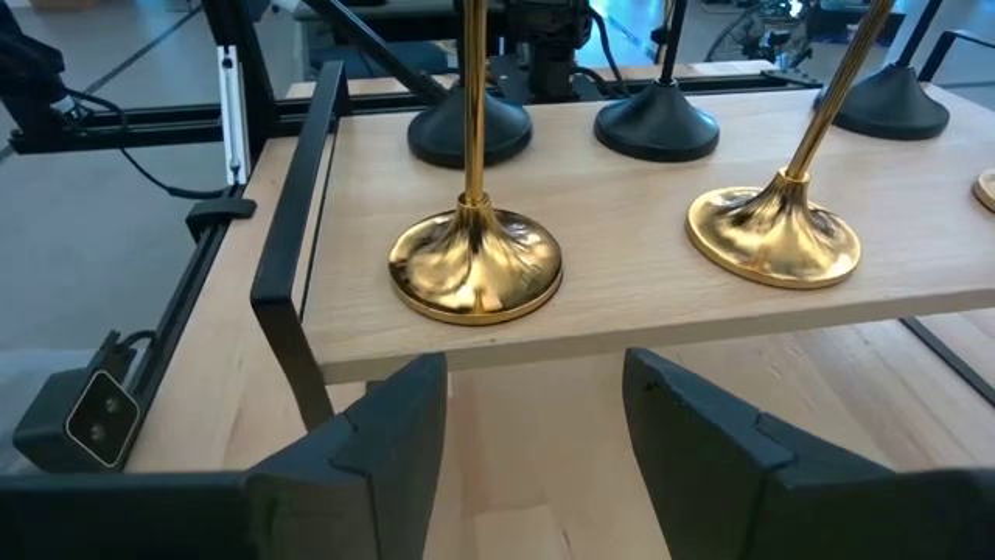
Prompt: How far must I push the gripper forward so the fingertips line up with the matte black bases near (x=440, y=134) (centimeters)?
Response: 19 cm

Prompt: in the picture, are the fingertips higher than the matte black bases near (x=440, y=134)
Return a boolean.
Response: False

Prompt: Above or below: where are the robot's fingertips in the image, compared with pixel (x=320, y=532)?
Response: Above

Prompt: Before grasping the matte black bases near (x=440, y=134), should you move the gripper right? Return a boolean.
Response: False

